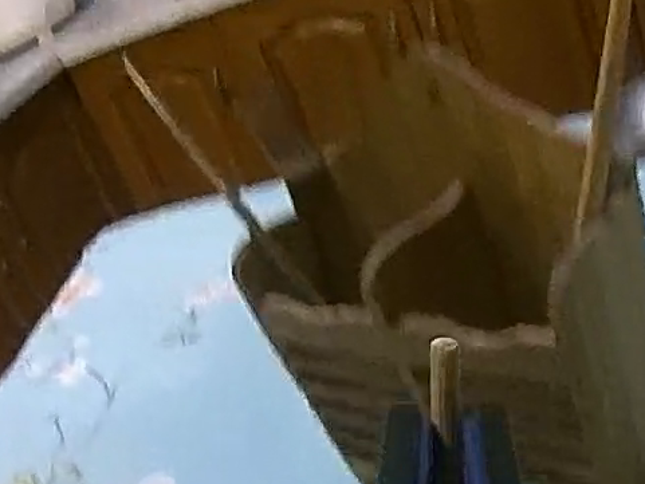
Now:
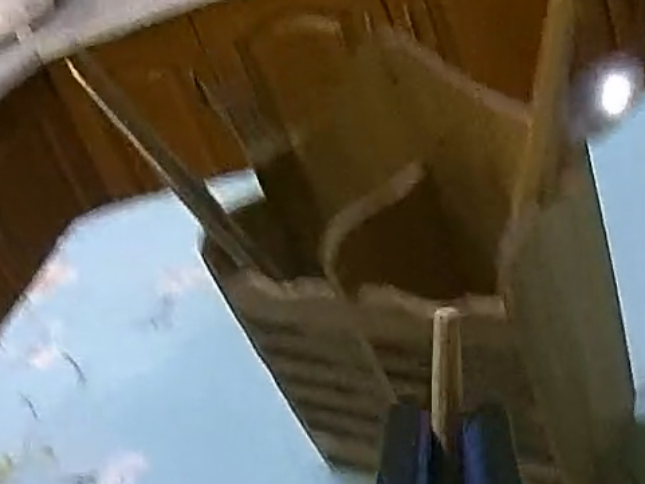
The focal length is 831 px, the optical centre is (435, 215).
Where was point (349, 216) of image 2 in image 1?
[389, 239]
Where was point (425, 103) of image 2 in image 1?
[466, 122]
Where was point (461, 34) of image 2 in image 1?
[487, 36]
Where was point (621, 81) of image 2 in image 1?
out of view
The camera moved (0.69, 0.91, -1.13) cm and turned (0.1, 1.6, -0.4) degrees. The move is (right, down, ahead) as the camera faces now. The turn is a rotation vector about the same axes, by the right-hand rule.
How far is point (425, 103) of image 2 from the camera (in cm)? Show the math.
Match in image 1: (466, 122)
Lens distortion: small
Without the rotation = (466, 122) rotated by (-0.1, -1.6, 0.4) degrees = (443, 124)
Disparity in y = 124 - 103 = 21 px
Pixels from centre = 124 - 215 = -91 px
Depth = (focal length × move down - pixels from centre × move ahead) / disparity = (831 × 0.91 - (-91) × (-1.13)) / 21 = (756.21 - 102.83) / 21 = 653.38 / 21 = 31.1 cm
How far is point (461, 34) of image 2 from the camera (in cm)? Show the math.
Match in image 1: (487, 36)
Lens distortion: small
Without the rotation = (487, 36) rotated by (-0.1, -1.6, 0.4) degrees = (465, 38)
Disparity in x = 465 - 461 = 4 px, too small to triangulate
Depth by eye ≈ 135.2 cm
